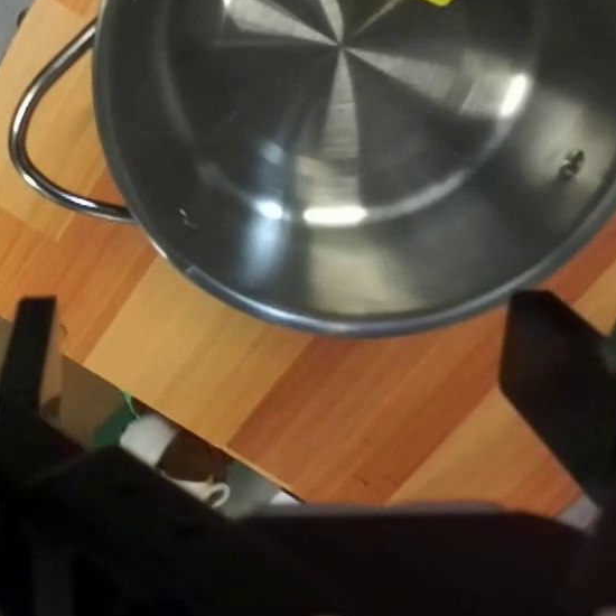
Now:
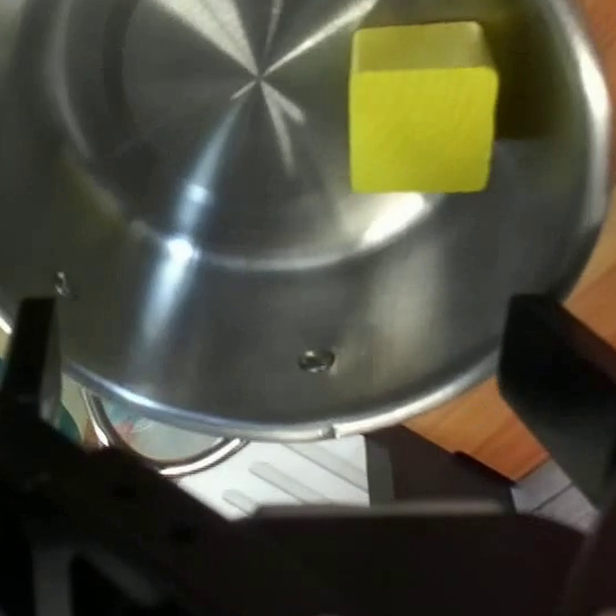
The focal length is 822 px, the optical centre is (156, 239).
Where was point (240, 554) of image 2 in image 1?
on the gripper
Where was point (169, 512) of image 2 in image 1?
on the gripper
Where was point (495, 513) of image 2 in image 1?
on the gripper
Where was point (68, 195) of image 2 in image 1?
moved
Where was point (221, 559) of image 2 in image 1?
on the gripper
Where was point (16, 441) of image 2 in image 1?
on the gripper
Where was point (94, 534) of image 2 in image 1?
on the gripper
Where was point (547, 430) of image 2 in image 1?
on the gripper
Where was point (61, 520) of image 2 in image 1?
on the gripper
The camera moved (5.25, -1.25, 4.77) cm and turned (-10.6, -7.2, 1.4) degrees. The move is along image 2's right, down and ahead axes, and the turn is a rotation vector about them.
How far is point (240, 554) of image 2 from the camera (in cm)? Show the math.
Same point in image 1: it moves with the camera, so can't triangulate
Depth by eye ≈ 7.8 cm
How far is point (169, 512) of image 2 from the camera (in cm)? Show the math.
Same point in image 1: it moves with the camera, so can't triangulate
Depth by eye ≈ 8.6 cm
